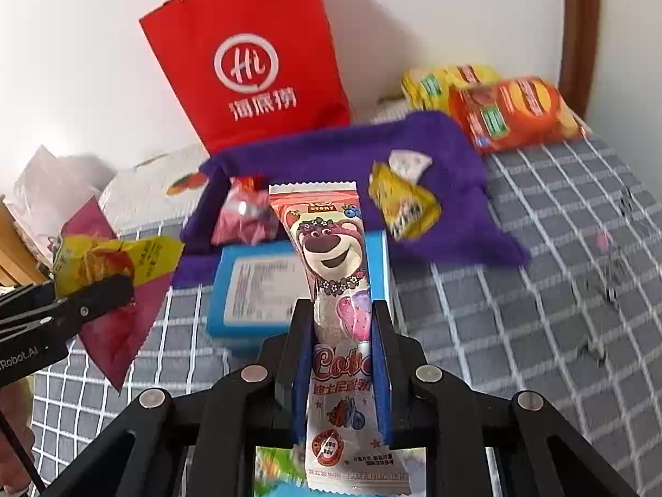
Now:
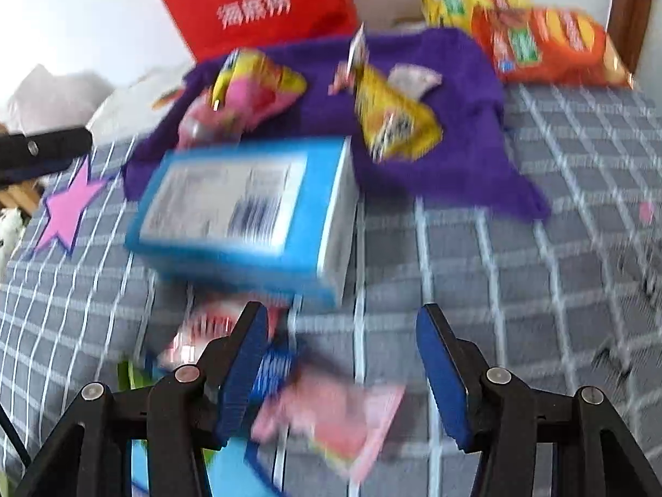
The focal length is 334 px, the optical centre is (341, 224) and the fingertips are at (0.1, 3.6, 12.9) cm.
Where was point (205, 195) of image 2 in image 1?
[279, 284]
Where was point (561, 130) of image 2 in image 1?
[530, 190]
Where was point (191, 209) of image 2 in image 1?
[270, 295]
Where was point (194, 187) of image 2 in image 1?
[266, 278]
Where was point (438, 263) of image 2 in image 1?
[456, 309]
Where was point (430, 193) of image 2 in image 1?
[440, 258]
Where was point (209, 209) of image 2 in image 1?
[288, 295]
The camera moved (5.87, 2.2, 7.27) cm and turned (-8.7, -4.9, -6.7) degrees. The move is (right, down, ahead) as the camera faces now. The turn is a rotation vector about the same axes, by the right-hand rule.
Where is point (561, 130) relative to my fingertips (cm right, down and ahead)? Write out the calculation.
Match in image 1: (530, 190)
Lens distortion: too large to triangulate
Depth by eye: about 25.4 cm
Right of the camera: about 20.6 cm
Down from the camera: about -8.7 cm
Offset = (right, down, depth) - fingertips = (20.6, -8.7, 25.4) - (0.1, 3.6, 12.9) = (20.5, -12.3, 12.5) cm
Is that point where the fingertips would close? no
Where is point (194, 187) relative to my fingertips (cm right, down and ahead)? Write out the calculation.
Match in image 1: (266, 278)
Lens distortion: too large to triangulate
Depth by eye: about 21.3 cm
Right of the camera: about -10.1 cm
Down from the camera: about -2.5 cm
Offset = (right, down, depth) - fingertips = (-10.1, -2.5, 21.3) - (0.1, 3.6, 12.9) = (-10.2, -6.1, 8.4) cm
Is that point where the fingertips would close? no
